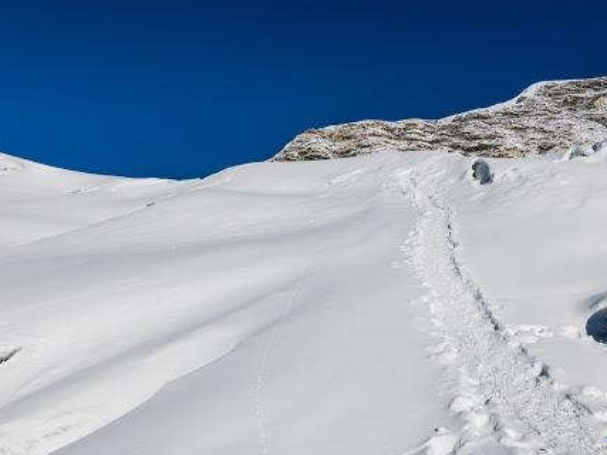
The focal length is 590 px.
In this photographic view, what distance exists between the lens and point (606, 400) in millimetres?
7841

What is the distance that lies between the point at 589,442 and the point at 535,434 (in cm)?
62

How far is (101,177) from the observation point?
4176 centimetres

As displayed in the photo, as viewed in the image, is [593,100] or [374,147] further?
[593,100]

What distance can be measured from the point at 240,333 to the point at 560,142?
4119 centimetres

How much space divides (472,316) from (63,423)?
7572 mm

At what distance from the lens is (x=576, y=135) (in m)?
48.3

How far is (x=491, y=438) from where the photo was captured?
278 inches

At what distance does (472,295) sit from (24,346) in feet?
30.9

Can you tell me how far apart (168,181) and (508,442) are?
3369 cm

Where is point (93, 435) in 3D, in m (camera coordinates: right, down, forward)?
(-3.02, 3.01, 8.98)

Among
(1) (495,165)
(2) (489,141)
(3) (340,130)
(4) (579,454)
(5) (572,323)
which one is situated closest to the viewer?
(4) (579,454)

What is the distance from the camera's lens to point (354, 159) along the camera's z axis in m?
39.5

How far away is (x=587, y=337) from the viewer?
10.3 metres

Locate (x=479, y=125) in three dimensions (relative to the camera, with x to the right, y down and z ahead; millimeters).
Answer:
(17495, -10104, 57154)

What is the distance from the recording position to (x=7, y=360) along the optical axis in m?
12.0

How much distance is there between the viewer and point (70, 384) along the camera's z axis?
10701 millimetres

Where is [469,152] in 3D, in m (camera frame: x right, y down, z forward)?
(13.17, -5.92, 45.70)

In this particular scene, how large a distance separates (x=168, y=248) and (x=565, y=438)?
50.4ft

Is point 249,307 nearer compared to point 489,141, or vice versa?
point 249,307

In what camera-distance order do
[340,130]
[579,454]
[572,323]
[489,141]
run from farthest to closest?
[340,130]
[489,141]
[572,323]
[579,454]

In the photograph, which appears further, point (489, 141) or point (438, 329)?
point (489, 141)

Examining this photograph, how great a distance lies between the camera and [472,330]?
11.1 metres
